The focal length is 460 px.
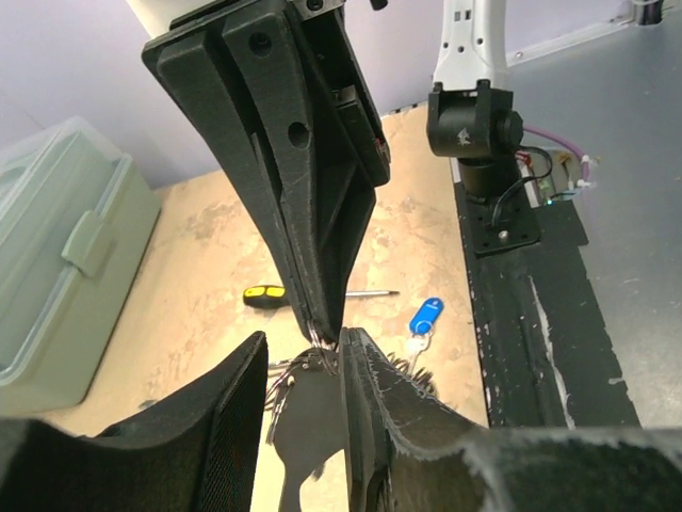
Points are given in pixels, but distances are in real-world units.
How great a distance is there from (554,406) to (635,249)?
17.9cm

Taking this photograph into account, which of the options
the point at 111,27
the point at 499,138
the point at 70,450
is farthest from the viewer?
the point at 111,27

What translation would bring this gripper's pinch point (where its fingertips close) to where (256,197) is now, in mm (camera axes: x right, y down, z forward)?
(-23, -48, 29)

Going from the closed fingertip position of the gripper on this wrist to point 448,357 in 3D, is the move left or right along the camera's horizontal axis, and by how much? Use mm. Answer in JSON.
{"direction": "right", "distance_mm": 116}

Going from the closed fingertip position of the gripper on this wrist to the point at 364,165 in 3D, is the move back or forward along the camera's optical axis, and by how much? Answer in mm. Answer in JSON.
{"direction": "forward", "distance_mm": 66}

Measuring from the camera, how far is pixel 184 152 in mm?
906

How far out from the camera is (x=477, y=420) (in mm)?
405

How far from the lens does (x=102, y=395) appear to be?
60.5cm

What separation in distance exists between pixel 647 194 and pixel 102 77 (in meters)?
0.834

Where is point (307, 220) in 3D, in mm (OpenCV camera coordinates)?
(-13, -13, 172)

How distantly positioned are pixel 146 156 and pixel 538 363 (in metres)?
0.821

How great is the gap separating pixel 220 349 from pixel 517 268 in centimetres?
36.8

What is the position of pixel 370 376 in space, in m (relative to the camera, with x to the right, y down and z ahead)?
(0.006, 0.026, 0.101)

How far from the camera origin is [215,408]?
0.268 feet

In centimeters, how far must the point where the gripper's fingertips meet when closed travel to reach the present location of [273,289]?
42.7

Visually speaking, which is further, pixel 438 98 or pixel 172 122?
pixel 172 122

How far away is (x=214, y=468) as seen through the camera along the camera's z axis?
0.225ft

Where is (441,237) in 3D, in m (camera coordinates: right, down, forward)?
(0.121, -0.022, 0.553)

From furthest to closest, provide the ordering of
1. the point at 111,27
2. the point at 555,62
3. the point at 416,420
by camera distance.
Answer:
the point at 111,27
the point at 555,62
the point at 416,420

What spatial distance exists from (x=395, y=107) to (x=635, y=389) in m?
0.591

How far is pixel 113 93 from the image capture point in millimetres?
812

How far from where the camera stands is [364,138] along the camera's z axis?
20.2cm

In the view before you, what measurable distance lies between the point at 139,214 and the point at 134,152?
0.663 ft

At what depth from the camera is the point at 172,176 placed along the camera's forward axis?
37.69 inches

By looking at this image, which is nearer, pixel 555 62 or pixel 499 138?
pixel 499 138

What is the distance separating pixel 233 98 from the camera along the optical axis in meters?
0.165
